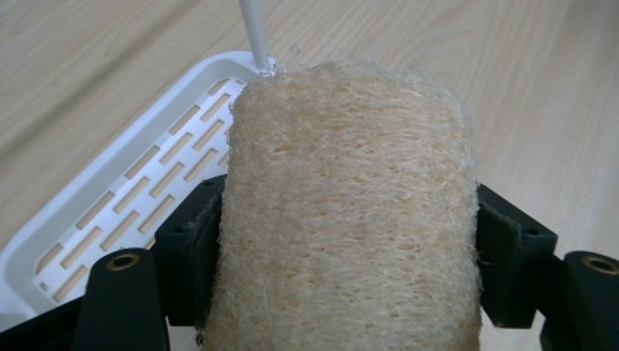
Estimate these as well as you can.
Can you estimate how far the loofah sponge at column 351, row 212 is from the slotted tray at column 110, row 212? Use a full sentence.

Measured point to point, the slotted tray at column 110, row 212 and the loofah sponge at column 351, row 212 are 14.5cm apart.

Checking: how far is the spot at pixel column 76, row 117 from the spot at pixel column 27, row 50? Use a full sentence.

distance from the spot at pixel column 76, row 117 to the spot at pixel column 27, row 50 is roughly 7.1cm

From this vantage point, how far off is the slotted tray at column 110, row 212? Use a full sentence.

The picture puts the slotted tray at column 110, row 212 at a depth of 15.5cm.

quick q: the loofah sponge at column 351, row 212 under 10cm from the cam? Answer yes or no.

Yes

